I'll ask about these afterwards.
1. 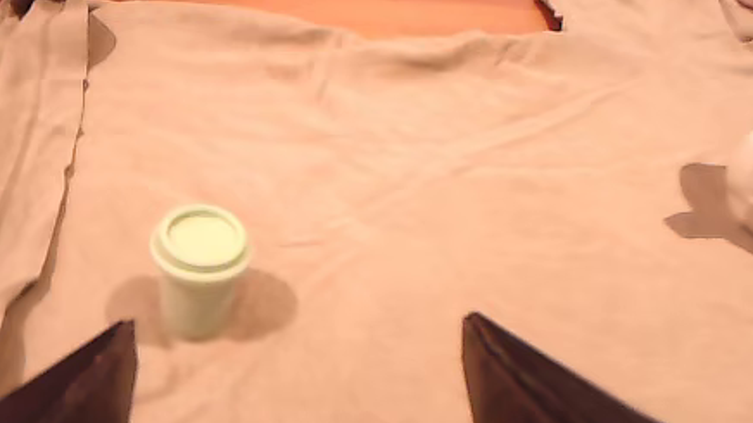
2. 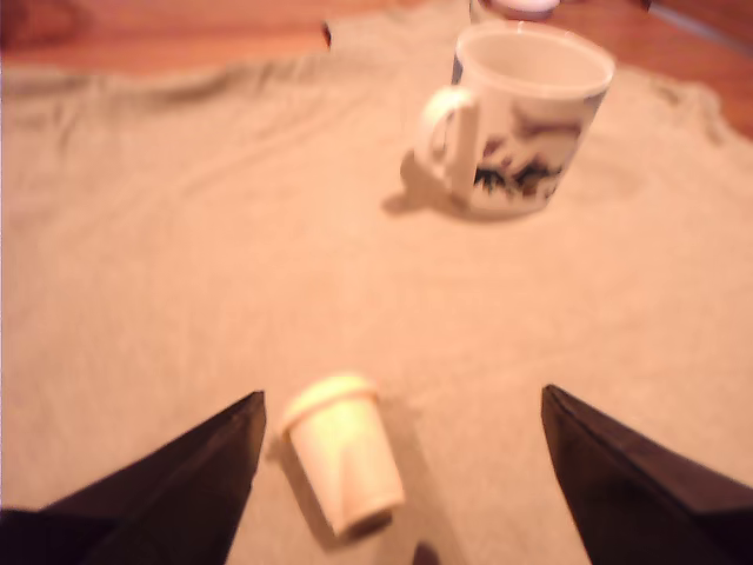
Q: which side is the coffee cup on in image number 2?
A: Right.
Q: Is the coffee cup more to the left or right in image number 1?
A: Left.
